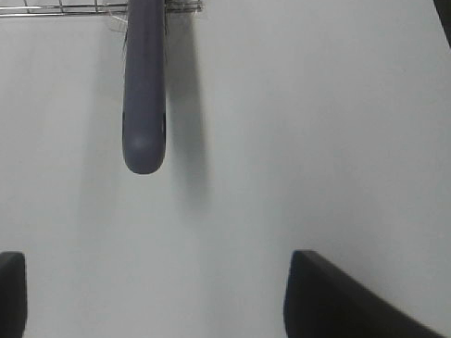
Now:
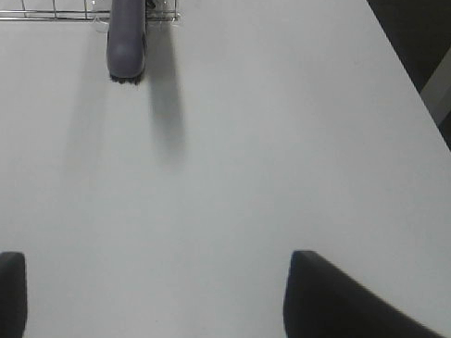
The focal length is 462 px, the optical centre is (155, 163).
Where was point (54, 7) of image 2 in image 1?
[59, 0]
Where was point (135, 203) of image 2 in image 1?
[157, 262]
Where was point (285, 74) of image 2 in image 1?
[322, 88]
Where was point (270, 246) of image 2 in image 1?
hidden
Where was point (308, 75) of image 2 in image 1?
[348, 89]
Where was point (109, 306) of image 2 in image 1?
out of view
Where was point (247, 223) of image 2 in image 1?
[275, 287]
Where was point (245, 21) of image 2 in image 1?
[279, 12]
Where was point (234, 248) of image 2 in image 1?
[261, 318]
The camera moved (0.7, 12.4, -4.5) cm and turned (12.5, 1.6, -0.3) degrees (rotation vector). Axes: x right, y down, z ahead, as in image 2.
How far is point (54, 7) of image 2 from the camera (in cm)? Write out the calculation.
Match in image 1: (59, 0)
Lens distortion: small
Corrected for the turn = (59, 0) rotated by (-12.5, -1.6, 0.3) degrees = (51, 106)
Disparity in y = 106 − 7 = 99 px
Pixels from centre = 106 − 163 = -57 px
Depth = (focal length × move down − pixels from centre × move ahead) / disparity = (462 × 12.4 − (-57) × (-4.5)) / 99 = (5728.8 − 256.5) / 99 = 5472.3 / 99 = 55.3 cm
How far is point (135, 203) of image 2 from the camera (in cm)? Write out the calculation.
Match in image 1: (157, 262)
Lens distortion: small
Corrected for the turn = (157, 262) rotated by (-12.5, -1.6, 0.3) degrees = (143, 374)
Disparity in y = 374 − 203 = 171 px
Pixels from centre = 374 − 163 = 211 px
Depth = (focal length × move down − pixels from centre × move ahead) / disparity = (462 × 12.4 − 211 × (-4.5)) / 171 = (5728.8 − (-949.5)) / 171 = 6678.3 / 171 = 39.1 cm
